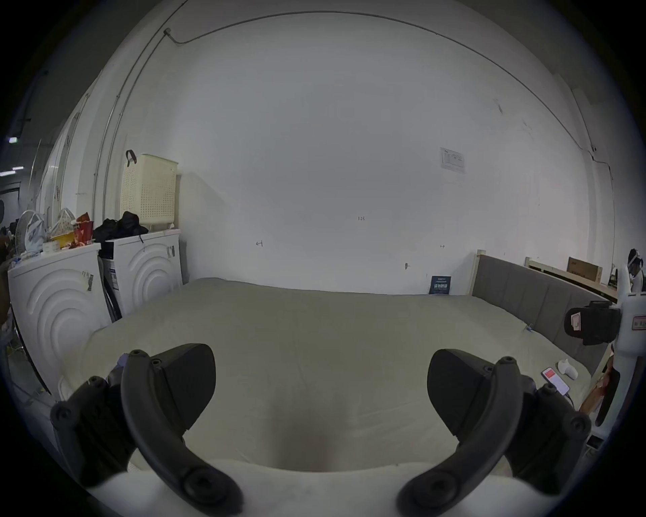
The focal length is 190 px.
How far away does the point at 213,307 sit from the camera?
80.2 centimetres

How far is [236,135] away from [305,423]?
1522 millimetres

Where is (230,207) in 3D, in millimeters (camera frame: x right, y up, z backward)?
(-623, 347, -1149)

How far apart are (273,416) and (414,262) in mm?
1185

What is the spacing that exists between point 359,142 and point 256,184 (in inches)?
27.89

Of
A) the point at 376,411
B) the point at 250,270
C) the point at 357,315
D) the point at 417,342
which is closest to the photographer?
the point at 376,411

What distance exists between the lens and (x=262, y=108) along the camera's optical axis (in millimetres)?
1000

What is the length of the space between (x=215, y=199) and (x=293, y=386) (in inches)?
48.29

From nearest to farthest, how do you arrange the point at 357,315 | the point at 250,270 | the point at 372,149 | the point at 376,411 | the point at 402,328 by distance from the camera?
1. the point at 376,411
2. the point at 402,328
3. the point at 357,315
4. the point at 372,149
5. the point at 250,270

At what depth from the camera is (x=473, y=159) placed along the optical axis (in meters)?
1.032

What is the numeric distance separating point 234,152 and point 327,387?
4.542 feet

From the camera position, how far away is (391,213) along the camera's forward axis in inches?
44.86

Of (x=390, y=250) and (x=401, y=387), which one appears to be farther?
(x=390, y=250)

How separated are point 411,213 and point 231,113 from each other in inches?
56.94

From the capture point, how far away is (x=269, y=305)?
0.907 m

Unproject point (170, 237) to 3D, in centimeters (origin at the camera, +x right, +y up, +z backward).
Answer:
(-100.4, 14.4, -98.4)

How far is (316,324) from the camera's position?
77.1 cm

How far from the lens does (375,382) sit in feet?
1.479

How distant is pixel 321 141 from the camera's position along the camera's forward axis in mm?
1056

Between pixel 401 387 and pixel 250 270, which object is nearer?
pixel 401 387

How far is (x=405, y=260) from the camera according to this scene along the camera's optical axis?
1.196 metres

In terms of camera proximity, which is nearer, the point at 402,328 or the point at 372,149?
the point at 402,328

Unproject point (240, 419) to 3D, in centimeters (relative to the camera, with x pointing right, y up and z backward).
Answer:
(-18.4, -35.4, -29.8)
